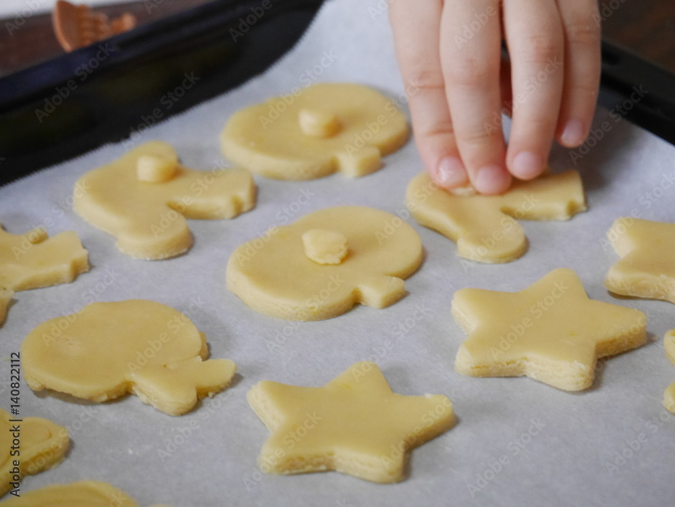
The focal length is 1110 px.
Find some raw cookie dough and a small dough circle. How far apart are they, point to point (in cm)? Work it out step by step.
Raw cookie dough: pixel (124, 356), depth ≈ 25.7 cm
Small dough circle: pixel (325, 246), depth ≈ 28.0 cm
Gap across the image ≈ 5.3 cm
Depth gap = 28.0 − 25.7 = 2.3 cm
Distance = √(gap across the image² + depth gap²) = √(5.3² + 2.3²) = 5.8 cm
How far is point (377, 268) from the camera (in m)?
0.282
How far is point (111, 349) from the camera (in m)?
0.259
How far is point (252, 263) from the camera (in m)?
0.283
